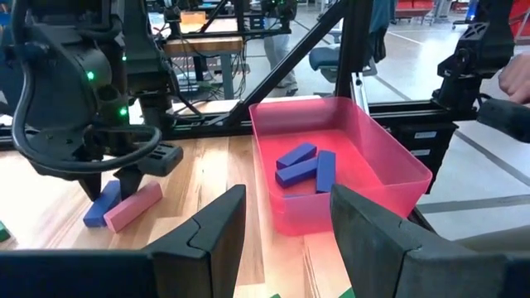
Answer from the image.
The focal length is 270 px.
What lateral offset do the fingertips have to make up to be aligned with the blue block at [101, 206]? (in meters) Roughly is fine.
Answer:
Left: 0.22 m
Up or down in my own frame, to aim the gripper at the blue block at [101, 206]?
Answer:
Down
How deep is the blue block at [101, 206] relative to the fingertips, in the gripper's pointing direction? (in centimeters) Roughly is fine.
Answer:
About 20 cm
